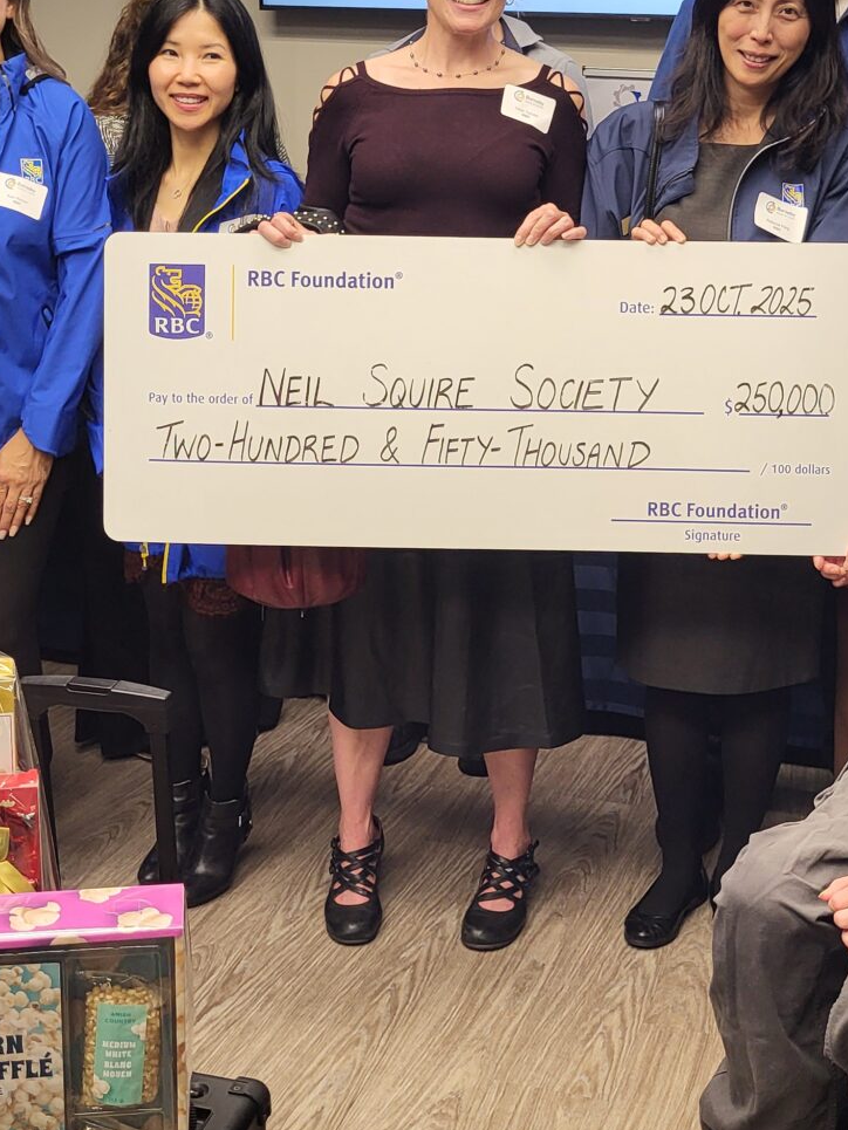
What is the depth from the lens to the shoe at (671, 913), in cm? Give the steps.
Edge pixels: (699, 868), (632, 948)
Real span across the line of sight ≈ 17.5 cm
Span in pixels = √((699 − 632)² + (948 − 868)²) = 104 px
Focal length ≈ 1800 px
Depth = focal length × real span / span in pixels = 1800 × 17.5 / 104 = 302.9 cm
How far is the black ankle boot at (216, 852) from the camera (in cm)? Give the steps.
Edge pixels: (235, 799), (199, 906)
Real span across the line of sight ≈ 20.2 cm
Span in pixels = √((235 − 199)² + (906 − 799)²) = 113 px
Depth = focal length × real span / span in pixels = 1800 × 20.2 / 113 = 321.8 cm
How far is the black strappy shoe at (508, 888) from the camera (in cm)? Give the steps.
Edge pixels: (529, 843), (501, 949)
Real span across the line of sight ≈ 19.1 cm
Span in pixels = √((529 − 501)² + (949 − 843)²) = 110 px
Depth = focal length × real span / span in pixels = 1800 × 19.1 / 110 = 312.5 cm
